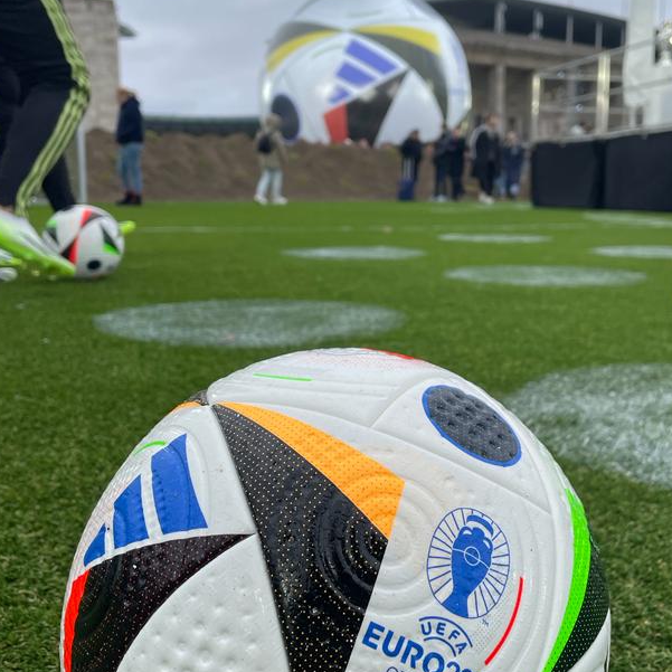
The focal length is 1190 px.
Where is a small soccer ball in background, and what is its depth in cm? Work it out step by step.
Pixel: (87, 239)
Edges: (54, 215), (117, 265)
Size in the image = √((117 − 54)² + (265 − 215)²) = 80 px
Actual size ≈ 22.0 cm
Depth = focal length × actual size ÷ size in the image = 1190 × 22.0 ÷ 80 = 327.2 cm
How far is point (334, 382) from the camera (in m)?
1.86
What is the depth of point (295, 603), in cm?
179.6
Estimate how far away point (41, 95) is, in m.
2.93
